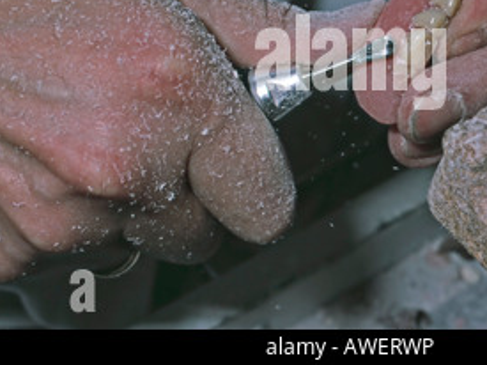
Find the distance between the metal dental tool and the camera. 28.5 centimeters.
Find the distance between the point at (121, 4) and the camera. 26.7 centimeters.
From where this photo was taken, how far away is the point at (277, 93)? 28.7 centimeters.
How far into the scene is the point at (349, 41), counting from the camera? 28.9 centimeters.
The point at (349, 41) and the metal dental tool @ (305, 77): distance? 1.7 centimeters.
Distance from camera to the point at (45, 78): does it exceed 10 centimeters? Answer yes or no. Yes.
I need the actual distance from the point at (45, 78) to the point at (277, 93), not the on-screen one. 6.8 centimeters.
